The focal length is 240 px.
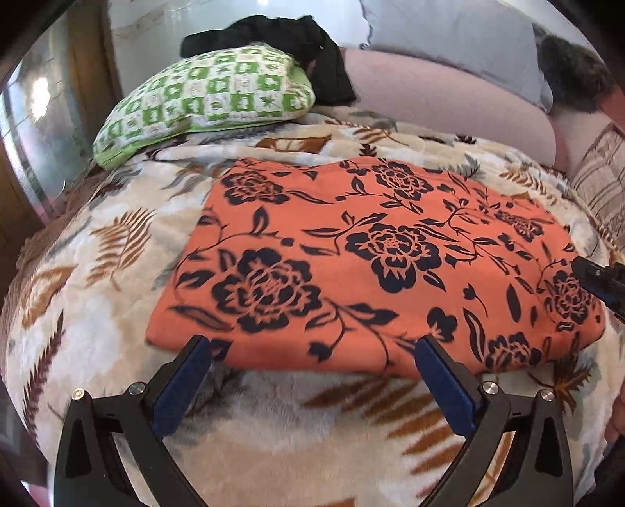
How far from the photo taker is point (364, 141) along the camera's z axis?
391mm

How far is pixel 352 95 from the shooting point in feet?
1.345

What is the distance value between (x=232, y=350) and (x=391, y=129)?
19.81 inches

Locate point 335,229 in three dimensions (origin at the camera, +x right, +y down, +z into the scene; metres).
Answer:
(0.020, -0.032, 0.199)

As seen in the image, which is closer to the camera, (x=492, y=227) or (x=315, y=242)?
(x=315, y=242)

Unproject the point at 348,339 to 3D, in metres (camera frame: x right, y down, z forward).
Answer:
(0.021, 0.041, 0.131)

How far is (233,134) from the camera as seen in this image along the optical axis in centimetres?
41.0

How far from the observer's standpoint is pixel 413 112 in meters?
0.412

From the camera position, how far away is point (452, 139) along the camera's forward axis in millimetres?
411

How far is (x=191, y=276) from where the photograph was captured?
162 mm

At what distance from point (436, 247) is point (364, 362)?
0.117 metres

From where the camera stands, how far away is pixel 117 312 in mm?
162

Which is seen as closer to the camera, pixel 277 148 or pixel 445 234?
pixel 445 234

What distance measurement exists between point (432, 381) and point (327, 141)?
37.2cm

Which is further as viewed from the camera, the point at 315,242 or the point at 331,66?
the point at 331,66

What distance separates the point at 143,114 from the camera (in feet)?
1.007

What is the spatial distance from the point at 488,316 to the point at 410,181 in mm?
190
